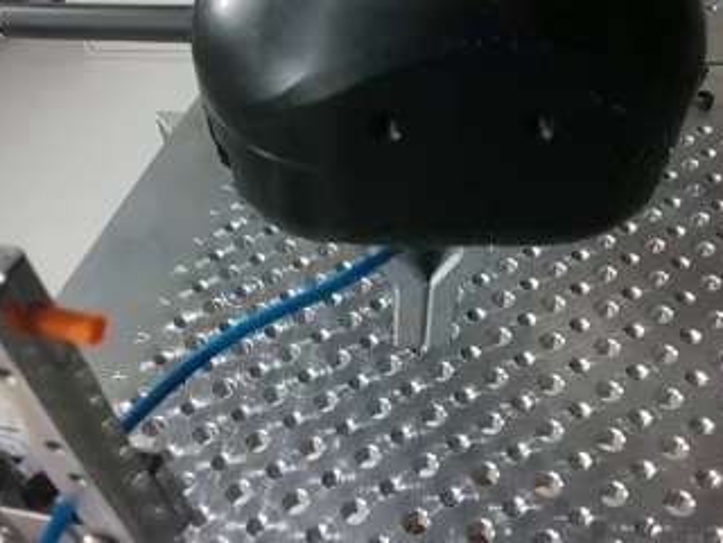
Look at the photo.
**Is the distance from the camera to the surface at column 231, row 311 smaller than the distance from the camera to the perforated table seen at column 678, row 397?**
nope

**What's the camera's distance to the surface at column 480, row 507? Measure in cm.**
21.8

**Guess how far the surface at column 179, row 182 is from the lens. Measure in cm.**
35.9

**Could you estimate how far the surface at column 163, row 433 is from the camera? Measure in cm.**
25.0

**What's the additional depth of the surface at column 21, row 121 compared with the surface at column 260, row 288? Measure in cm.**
146.7

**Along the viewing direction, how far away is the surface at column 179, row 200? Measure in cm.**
34.9

